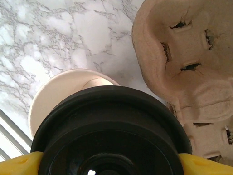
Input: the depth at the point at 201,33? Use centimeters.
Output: 19.0 cm
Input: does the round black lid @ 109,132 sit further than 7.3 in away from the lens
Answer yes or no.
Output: no
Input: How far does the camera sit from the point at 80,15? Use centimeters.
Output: 23.2 cm
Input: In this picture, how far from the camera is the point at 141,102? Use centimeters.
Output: 8.6 cm
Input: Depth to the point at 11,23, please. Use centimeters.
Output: 23.9 cm
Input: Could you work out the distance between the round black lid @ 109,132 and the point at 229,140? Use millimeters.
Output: 186 mm
